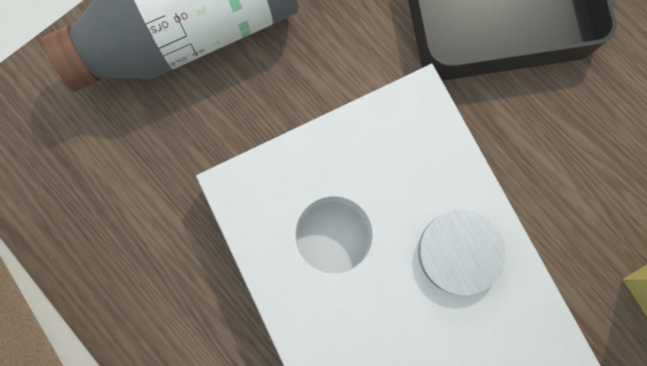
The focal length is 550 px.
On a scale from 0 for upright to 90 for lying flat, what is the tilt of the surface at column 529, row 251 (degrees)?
90°
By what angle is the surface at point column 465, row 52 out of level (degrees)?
0°
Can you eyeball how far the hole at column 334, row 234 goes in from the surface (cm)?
2.0 centimeters
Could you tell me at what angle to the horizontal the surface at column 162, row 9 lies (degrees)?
22°
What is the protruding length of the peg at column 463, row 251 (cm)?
0.7 centimeters
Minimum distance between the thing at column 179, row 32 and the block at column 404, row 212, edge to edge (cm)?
5.8 centimeters
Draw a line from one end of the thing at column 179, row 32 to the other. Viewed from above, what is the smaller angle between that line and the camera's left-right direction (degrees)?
26°
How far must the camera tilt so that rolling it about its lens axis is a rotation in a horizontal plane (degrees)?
10°
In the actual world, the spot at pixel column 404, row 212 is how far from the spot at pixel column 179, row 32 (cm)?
14.0 centimeters
